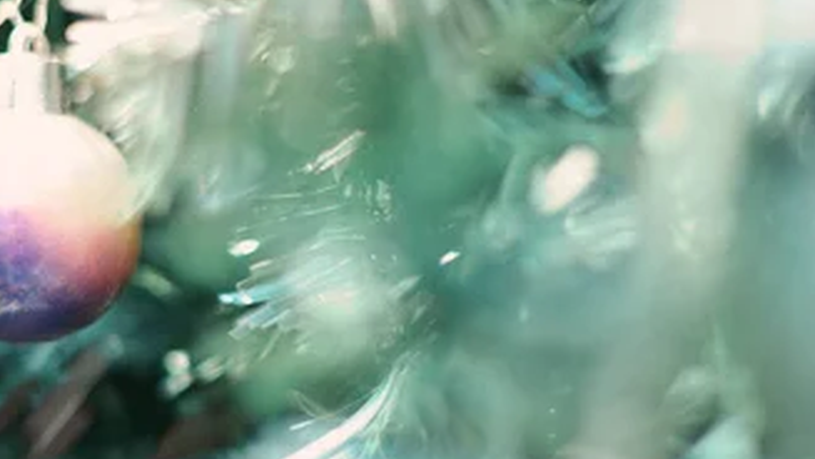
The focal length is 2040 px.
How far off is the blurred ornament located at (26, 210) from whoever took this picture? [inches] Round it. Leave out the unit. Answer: 14
